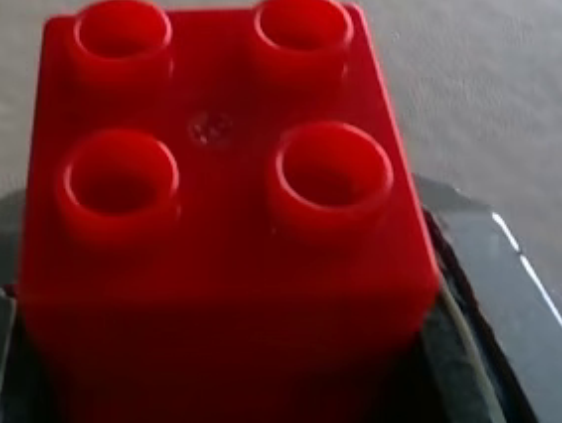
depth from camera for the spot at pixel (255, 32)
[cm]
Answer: 7cm
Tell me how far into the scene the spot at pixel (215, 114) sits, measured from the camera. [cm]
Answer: 7cm
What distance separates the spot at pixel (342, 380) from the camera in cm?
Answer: 7cm
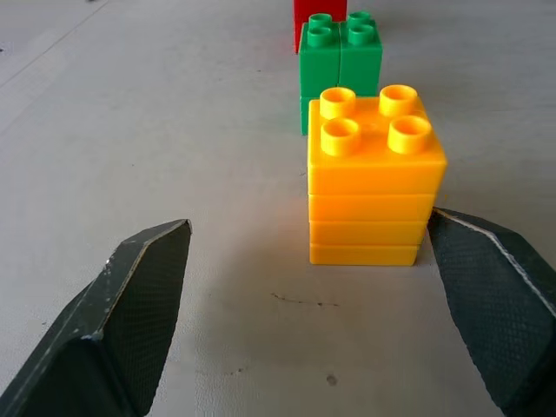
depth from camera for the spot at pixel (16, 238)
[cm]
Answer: 12cm
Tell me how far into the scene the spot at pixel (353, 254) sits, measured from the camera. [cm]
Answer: 10cm
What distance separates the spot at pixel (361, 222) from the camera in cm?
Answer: 9cm
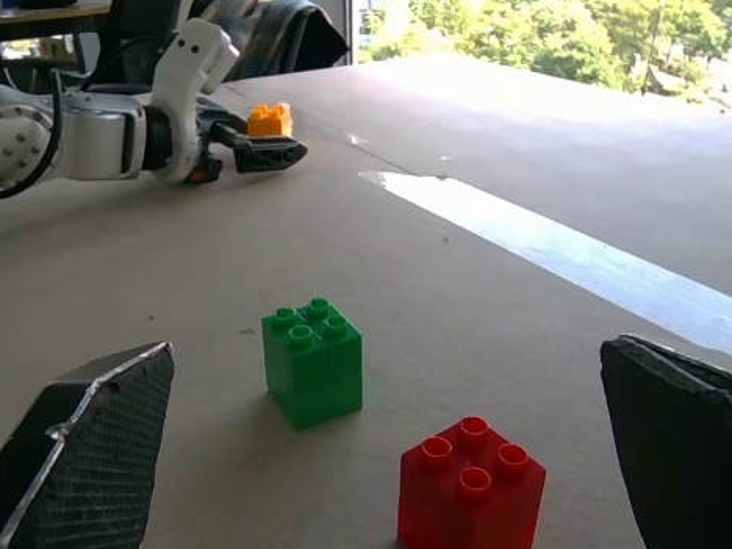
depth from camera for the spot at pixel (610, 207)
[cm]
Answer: 45cm
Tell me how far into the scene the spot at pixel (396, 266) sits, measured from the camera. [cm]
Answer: 37cm
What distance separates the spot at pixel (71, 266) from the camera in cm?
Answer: 38cm
